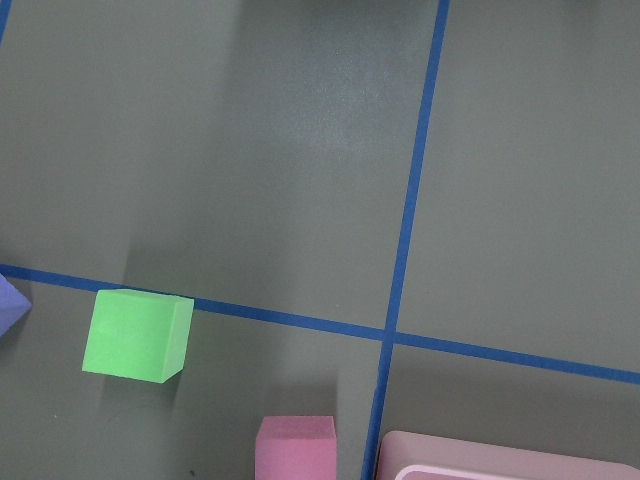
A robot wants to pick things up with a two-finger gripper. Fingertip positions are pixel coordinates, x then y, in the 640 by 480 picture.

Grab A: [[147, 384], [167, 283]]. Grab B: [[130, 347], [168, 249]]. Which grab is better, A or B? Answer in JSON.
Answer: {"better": "A", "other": "finger_hits_object"}

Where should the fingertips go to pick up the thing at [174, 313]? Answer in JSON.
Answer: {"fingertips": [[138, 387], [160, 278]]}

